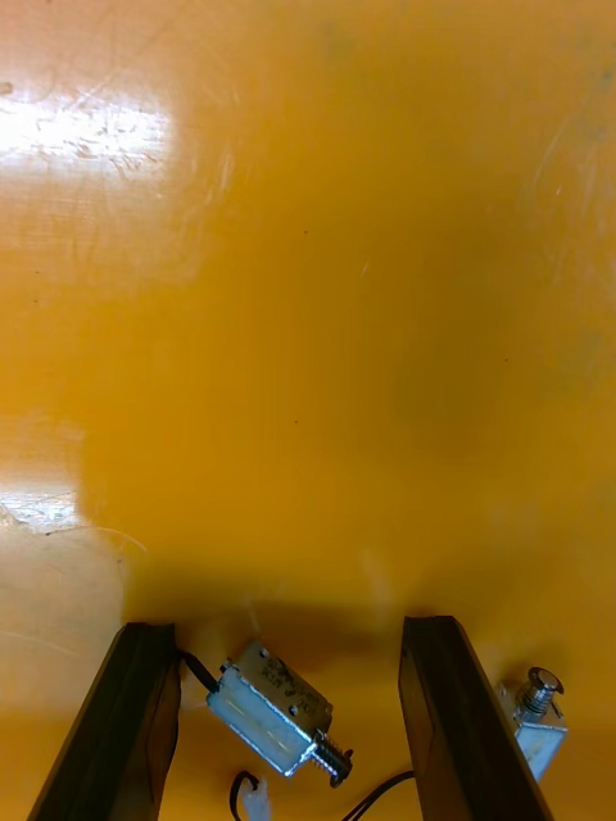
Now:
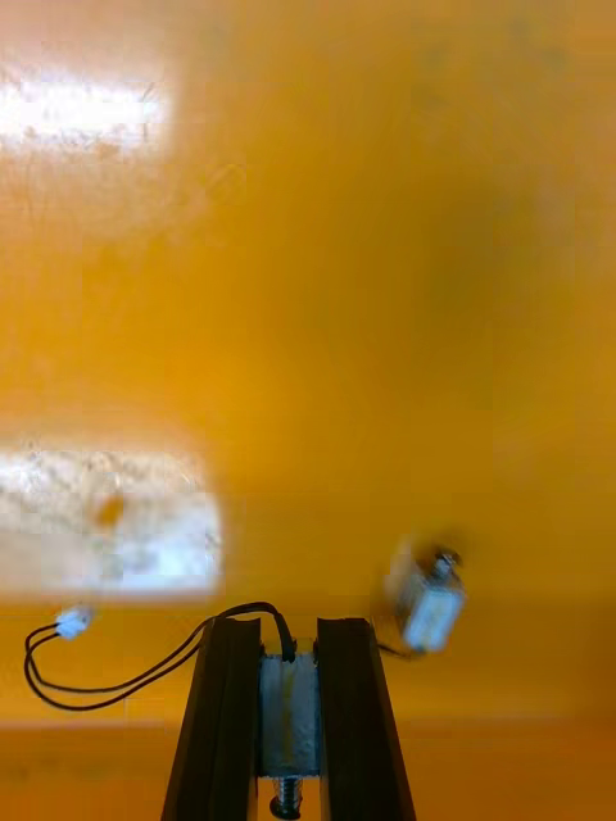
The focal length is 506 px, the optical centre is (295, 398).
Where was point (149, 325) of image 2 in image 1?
[209, 396]
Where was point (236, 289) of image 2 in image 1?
[323, 356]
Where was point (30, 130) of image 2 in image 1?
[80, 148]
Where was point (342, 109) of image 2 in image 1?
[480, 139]
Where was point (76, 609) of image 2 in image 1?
hidden
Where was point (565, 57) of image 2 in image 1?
out of view
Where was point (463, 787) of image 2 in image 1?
out of view
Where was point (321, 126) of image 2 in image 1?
[452, 159]
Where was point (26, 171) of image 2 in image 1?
[70, 199]
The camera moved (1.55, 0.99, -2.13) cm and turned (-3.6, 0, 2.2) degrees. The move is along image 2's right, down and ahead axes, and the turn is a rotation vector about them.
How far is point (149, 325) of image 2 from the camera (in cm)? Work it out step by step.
Match in image 1: (209, 396)
Lens distortion: small
Without the rotation = (209, 396) rotated by (3.6, 0, -2.2) degrees = (208, 367)
Parallax in x = 208 - 149 = 59 px
Pixels from centre = 208 - 295 = -87 px
Depth = (focal length × move right - pixels from centre × move ahead) / parallax = (506 × 1.55 - (-87) × (-2.13)) / 59 = (784.3 - 185.31) / 59 = 598.99 / 59 = 10.2 cm
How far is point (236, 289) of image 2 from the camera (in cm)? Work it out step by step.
Match in image 1: (323, 356)
Lens distortion: small
Without the rotation = (323, 356) rotated by (3.6, 0, -2.2) degrees = (321, 323)
Parallax in x = 321 - 236 = 85 px
Pixels from centre = 321 - 295 = 26 px
Depth = (focal length × move right - pixels from centre × move ahead) / parallax = (506 × 1.55 - 26 × (-2.13)) / 85 = (784.3 - (-55.38)) / 85 = 839.68 / 85 = 9.9 cm
